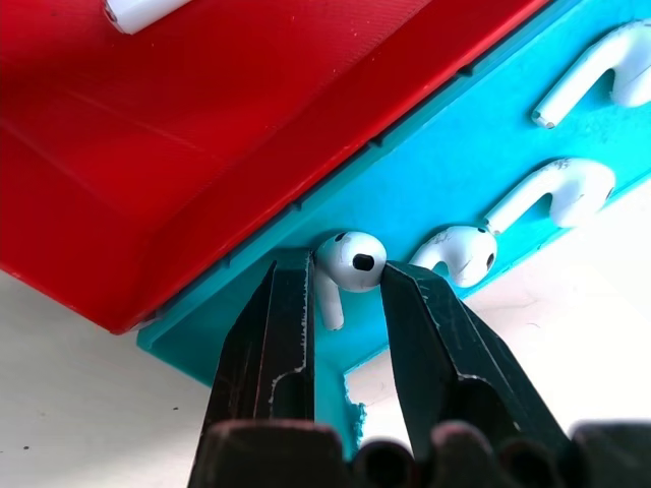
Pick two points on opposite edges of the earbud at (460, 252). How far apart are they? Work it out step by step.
True span ≈ 1.6 cm
Edge pixels: (431, 238), (491, 267)
Span in the image = √((491 - 431)² + (267 - 238)²) = 67 px
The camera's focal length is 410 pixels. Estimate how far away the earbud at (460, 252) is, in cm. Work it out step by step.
Depth = focal length × true span / span in the image = 410 × 1.6 / 67 = 9.8 cm
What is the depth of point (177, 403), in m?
0.122
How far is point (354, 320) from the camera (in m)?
0.117
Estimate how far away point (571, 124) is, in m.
0.094
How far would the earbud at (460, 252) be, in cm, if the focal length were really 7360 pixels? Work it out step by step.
Depth = focal length × true span / span in the image = 7360 × 1.6 / 67 = 175.8 cm
